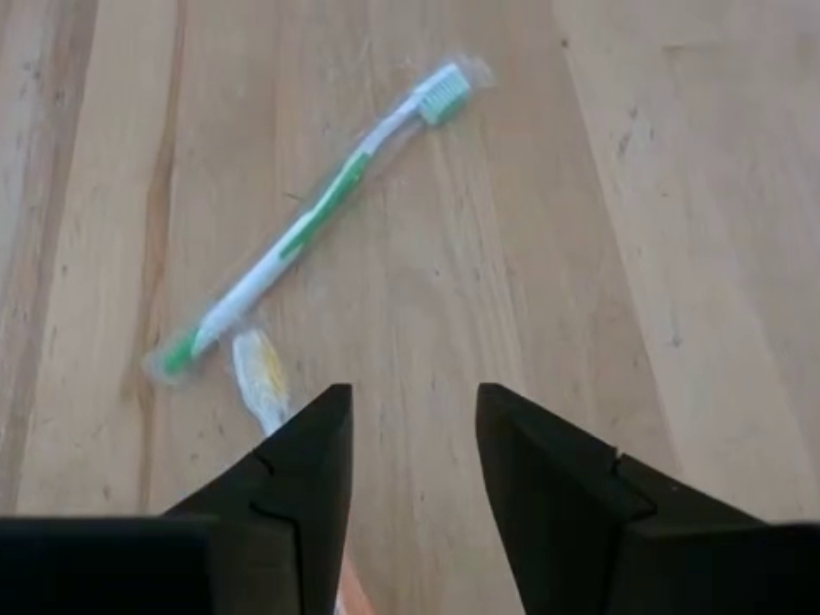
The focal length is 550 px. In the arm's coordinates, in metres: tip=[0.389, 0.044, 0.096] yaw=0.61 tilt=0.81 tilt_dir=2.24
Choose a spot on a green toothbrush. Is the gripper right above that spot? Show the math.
Green toothbrush: at (310, 217)
Where the gripper would land: (410, 479)
Error right in the image ≈ -0.037 m
Error up in the image ≈ 0.103 m
Image right, in the arm's axes = (cos(yaw), sin(yaw)) = (cos(0.61), sin(0.61)) = (0.820, 0.573)
Image up, in the arm's axes = (-sin(yaw), cos(yaw)) = (-0.573, 0.820)
Move = error right × image right + error up × image up = -0.037 × (0.820, 0.573) + 0.103 × (-0.573, 0.820) = (-0.089, 0.063) m
Goal = tip + move = (0.389, 0.044) + (-0.089, 0.063) = (0.300, 0.107) m
Length of the move = √((-0.089)² + 0.063²) = 0.109 m
Lined up (within 0.02 m)? 0.109 ≥ 0.02, so no
